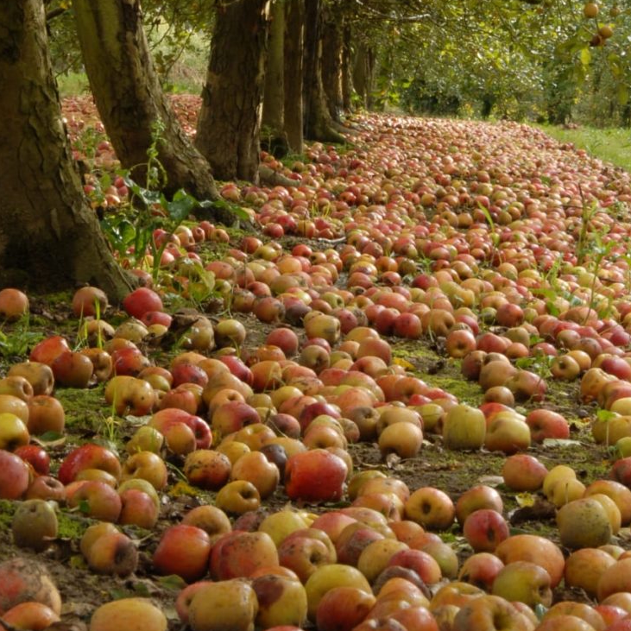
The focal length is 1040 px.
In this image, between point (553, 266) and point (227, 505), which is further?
point (553, 266)

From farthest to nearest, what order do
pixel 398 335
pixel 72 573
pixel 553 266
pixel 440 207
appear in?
pixel 440 207 > pixel 553 266 > pixel 398 335 > pixel 72 573

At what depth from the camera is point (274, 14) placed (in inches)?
502

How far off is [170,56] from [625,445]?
988 cm

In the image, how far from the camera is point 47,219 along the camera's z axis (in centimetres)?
520

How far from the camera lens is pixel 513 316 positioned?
21.1ft

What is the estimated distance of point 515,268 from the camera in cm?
820

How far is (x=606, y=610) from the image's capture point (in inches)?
98.8

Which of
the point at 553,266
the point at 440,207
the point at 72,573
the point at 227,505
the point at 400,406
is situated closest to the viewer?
the point at 72,573

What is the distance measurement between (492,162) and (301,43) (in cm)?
442

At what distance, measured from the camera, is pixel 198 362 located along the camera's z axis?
4.61 meters

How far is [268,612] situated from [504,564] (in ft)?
2.49

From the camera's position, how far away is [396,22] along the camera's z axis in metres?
16.5

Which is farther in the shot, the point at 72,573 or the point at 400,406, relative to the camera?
the point at 400,406

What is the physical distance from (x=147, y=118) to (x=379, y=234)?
2328 millimetres

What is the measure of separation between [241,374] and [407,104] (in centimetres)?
3908

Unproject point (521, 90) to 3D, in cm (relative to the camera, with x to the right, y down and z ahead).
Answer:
(577, -630, 2903)

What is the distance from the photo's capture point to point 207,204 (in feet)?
20.2

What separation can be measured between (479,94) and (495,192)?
78.9 ft

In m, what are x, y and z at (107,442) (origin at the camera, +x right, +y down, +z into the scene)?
(-0.73, 0.44, 3.64)

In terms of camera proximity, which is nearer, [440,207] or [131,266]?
[131,266]

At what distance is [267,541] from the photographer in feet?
8.87

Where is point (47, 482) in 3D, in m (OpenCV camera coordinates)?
(-0.78, 0.49, 3.03)
